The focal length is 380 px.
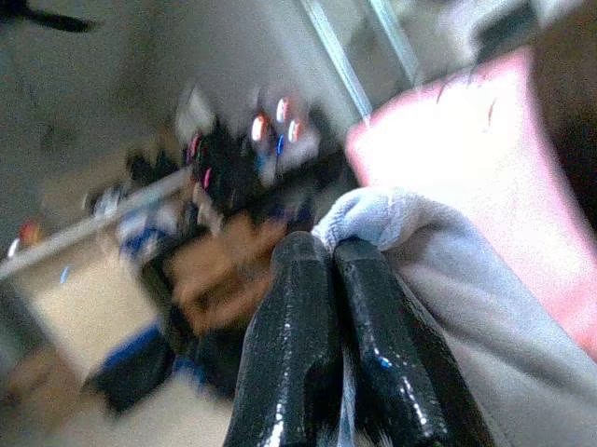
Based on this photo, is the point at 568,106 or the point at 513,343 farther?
the point at 568,106

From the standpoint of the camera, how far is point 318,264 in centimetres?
7.5

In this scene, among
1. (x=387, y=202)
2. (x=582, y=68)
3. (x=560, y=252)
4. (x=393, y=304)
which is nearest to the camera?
(x=393, y=304)

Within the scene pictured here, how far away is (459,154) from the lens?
0.465 meters

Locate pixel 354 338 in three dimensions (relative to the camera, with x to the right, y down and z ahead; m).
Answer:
(0.010, 0.020, 0.064)

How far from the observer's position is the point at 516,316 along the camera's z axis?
0.103 metres

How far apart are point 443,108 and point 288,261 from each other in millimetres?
505

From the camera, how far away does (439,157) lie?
47.9 cm

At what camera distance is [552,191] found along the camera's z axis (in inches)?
16.79

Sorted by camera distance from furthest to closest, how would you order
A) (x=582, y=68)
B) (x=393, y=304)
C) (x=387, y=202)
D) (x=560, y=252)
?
(x=582, y=68) → (x=560, y=252) → (x=387, y=202) → (x=393, y=304)

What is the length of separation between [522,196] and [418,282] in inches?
15.24

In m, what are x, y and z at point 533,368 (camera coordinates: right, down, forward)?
(0.060, 0.038, 0.096)

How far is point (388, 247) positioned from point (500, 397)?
0.048m

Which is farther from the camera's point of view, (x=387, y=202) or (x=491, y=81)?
(x=491, y=81)

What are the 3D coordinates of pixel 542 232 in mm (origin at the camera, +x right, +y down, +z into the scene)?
(262, 13, 401)

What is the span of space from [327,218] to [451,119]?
0.463 m

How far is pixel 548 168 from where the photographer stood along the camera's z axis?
437mm

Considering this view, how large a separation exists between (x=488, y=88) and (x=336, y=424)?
535mm

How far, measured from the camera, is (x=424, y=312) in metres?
0.069

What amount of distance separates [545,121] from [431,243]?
0.557 metres

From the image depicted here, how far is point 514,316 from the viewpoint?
102 millimetres

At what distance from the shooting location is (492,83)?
1.621 feet
